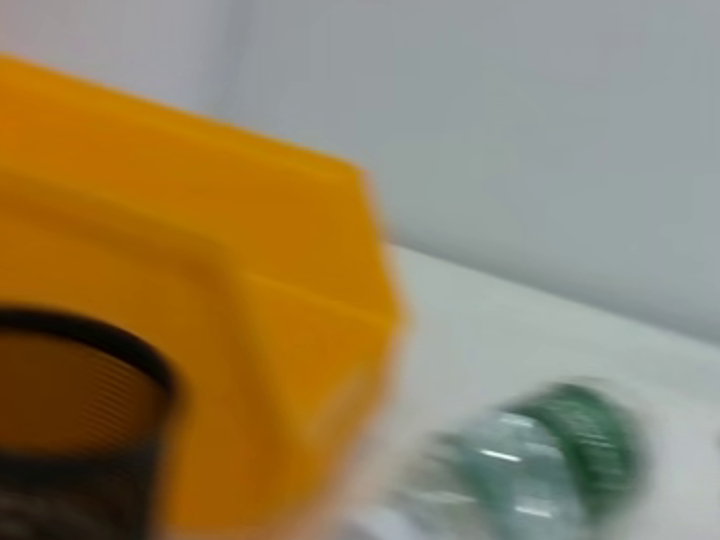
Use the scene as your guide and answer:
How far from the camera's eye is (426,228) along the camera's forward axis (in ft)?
2.763

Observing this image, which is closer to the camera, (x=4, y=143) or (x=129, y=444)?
(x=129, y=444)

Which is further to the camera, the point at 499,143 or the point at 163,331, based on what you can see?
the point at 499,143

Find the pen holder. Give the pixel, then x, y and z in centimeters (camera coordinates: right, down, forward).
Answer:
[6,537], at (-8.4, 6.3, 28.5)

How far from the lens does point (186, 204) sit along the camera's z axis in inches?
20.87

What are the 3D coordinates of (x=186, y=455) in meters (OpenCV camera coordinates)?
(-0.061, 0.065, 0.422)

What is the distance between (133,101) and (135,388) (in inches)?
8.79

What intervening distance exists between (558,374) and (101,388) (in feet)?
1.232

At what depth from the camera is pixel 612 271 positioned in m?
0.810

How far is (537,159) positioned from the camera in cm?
80.5

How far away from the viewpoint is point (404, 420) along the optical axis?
57.5 centimetres

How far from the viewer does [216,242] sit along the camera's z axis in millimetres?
389

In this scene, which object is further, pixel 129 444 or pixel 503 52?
pixel 503 52

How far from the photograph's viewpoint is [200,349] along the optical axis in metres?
0.405

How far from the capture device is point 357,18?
2.675ft

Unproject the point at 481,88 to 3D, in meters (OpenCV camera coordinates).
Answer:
(0.081, -0.121, 0.804)

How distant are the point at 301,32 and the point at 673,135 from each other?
0.848 ft

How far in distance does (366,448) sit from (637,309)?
331 millimetres
